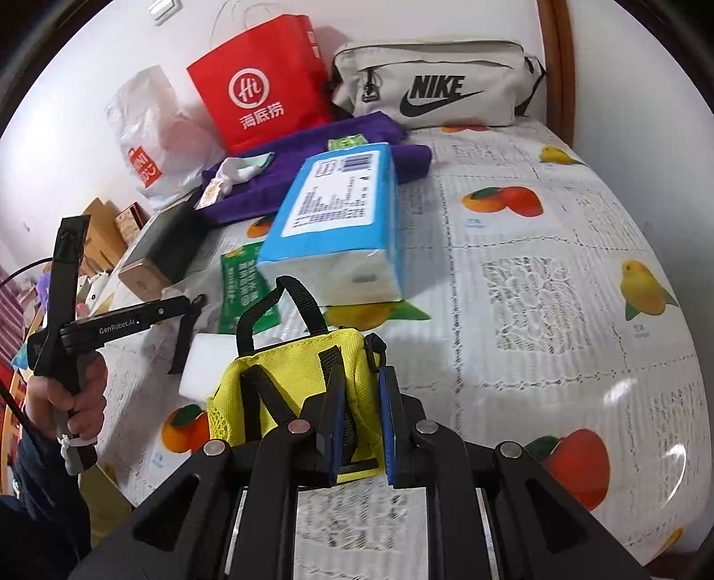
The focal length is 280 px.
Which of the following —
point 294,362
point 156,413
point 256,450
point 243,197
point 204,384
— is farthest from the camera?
point 243,197

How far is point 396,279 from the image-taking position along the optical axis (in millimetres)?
177

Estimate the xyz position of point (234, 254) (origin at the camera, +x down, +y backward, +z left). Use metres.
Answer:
(-0.054, -0.274, 0.141)

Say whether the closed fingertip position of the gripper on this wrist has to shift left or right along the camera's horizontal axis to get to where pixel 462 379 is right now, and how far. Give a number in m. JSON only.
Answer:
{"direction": "right", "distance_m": 0.057}

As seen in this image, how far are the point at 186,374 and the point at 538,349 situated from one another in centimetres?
23.8

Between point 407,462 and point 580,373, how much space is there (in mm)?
139

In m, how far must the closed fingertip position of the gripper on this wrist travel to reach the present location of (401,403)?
0.045

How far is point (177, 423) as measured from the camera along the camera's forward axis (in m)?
0.174

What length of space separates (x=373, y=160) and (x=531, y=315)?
17.6 cm

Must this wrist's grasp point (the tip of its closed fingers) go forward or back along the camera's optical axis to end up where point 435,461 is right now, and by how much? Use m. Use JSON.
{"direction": "back", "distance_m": 0.069}

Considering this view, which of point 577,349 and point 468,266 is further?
point 468,266

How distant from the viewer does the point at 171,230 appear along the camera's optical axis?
27.1 cm

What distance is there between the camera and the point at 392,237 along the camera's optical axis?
0.176 meters

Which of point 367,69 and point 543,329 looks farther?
point 367,69

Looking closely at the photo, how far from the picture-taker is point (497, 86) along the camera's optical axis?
302 mm

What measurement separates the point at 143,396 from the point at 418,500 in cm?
26.2

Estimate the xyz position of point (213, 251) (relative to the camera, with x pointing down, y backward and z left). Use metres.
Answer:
(-0.066, -0.307, 0.188)

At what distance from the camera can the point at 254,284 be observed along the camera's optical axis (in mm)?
237

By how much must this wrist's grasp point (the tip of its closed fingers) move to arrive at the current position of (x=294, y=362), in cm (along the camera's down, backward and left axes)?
(-0.7, -0.4, 3.5)

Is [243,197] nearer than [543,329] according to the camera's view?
No

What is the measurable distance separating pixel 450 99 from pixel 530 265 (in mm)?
334

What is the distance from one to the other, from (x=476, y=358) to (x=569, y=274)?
10.9cm

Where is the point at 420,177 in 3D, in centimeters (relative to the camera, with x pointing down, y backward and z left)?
(-14.5, -28.8, -6.6)

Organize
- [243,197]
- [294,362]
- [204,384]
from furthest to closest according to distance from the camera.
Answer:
[243,197]
[204,384]
[294,362]

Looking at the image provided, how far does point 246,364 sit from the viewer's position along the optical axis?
0.431ft

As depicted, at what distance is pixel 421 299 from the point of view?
0.191 meters

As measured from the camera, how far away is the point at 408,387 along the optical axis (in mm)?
155
